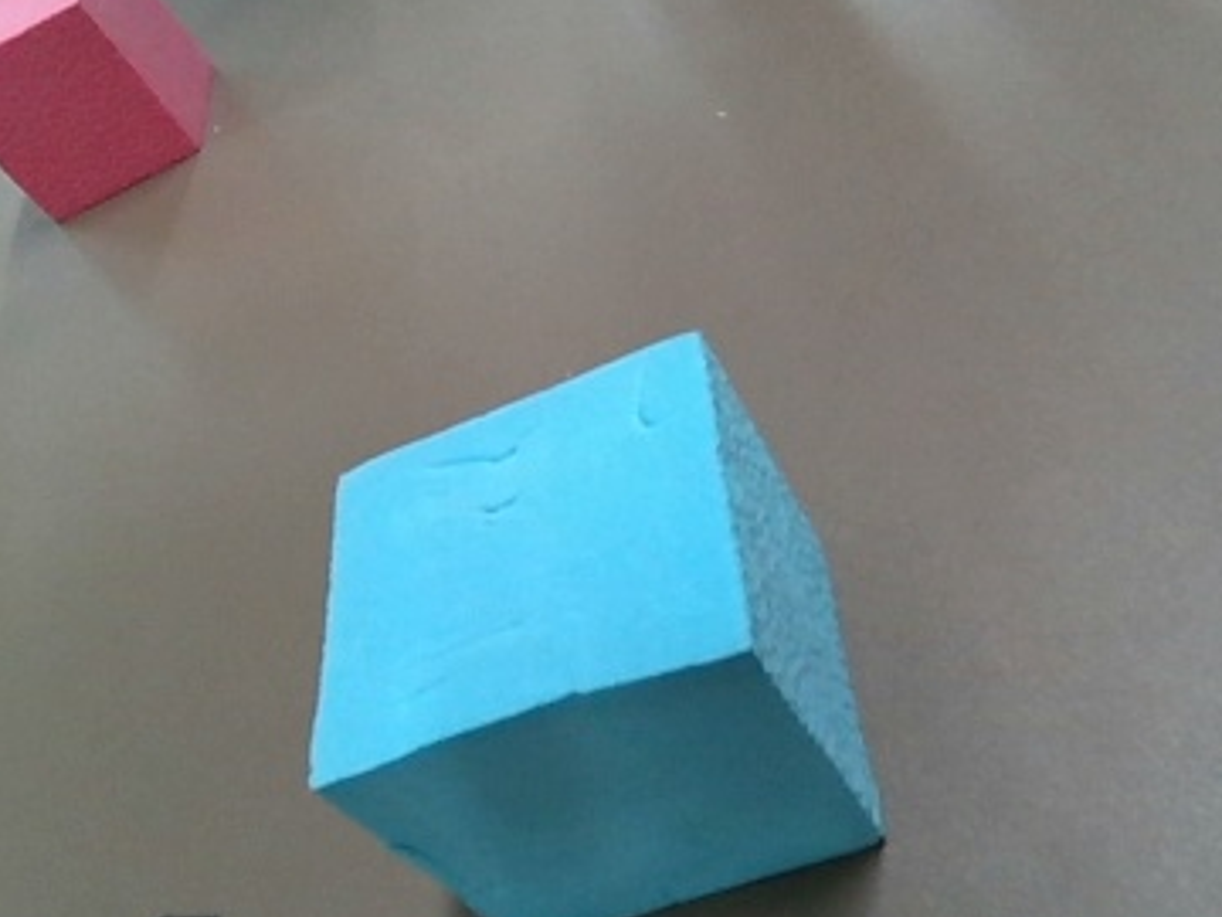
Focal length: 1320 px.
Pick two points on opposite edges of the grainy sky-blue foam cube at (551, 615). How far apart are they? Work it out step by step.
Actual size ≈ 8.1 cm
Edges: (491, 414), (641, 912)
Size in pixels = √((641 - 491)² + (912 - 414)²) = 520 px
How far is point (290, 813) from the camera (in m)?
0.251
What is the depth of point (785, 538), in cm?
20.6
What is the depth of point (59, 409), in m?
0.375
